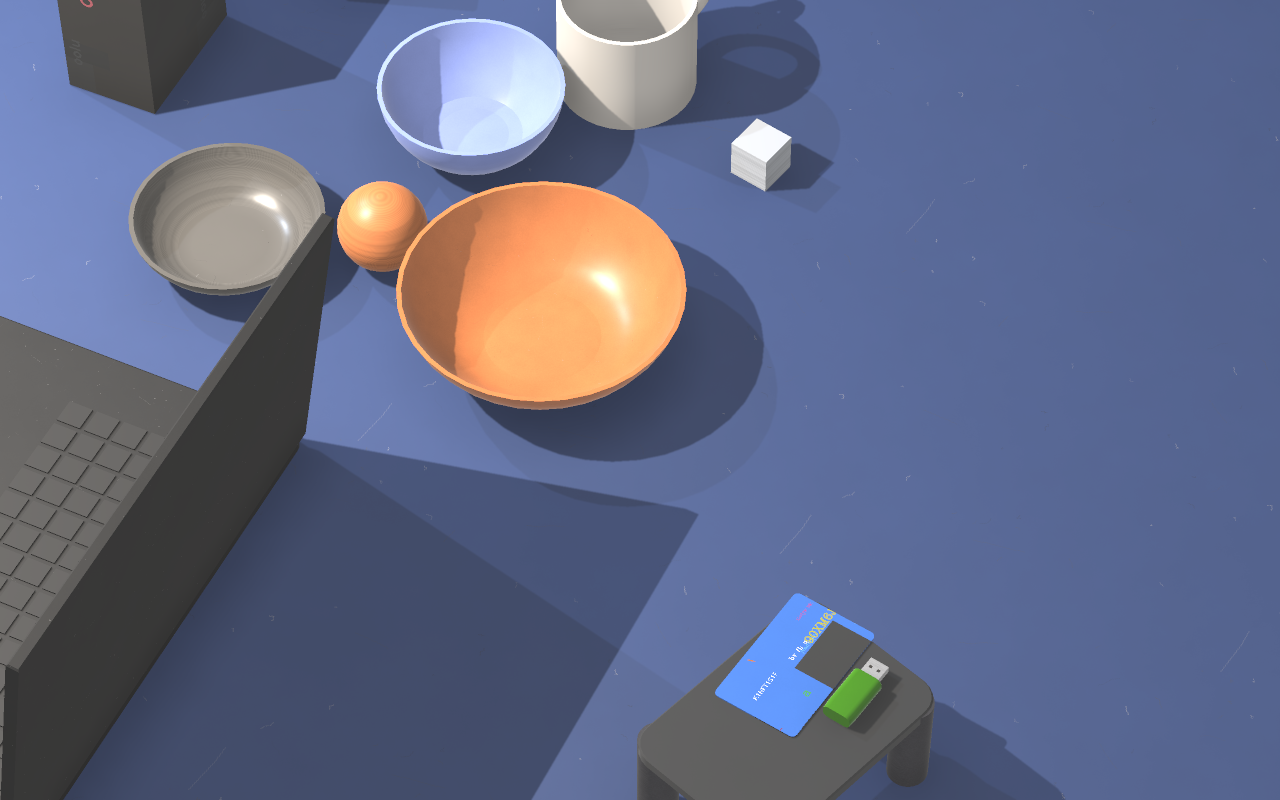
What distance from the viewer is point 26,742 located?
2224 mm

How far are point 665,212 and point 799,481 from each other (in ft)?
0.761

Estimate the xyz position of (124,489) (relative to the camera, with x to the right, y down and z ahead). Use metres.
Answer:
(-0.309, 0.054, 2.485)

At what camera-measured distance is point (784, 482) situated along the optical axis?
2.506 metres

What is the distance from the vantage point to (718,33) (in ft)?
9.004

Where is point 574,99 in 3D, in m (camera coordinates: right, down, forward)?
(-0.042, -0.195, 2.689)

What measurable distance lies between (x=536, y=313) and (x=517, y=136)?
0.492 ft

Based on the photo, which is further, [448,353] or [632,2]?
[632,2]

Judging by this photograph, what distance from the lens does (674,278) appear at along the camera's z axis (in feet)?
8.377

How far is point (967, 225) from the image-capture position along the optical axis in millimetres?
2638

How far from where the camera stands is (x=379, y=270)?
8.504 feet

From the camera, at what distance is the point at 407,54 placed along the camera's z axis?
2.675 m

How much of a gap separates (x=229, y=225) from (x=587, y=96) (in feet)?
0.807

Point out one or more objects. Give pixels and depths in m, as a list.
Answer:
- USB stick (855, 693): 2.313 m
- bowl (471, 95): 2.700 m

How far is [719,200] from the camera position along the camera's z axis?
2.651m

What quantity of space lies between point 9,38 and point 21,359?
11.35 inches

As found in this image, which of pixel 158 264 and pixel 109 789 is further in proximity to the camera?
pixel 158 264

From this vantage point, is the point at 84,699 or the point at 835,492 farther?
the point at 835,492
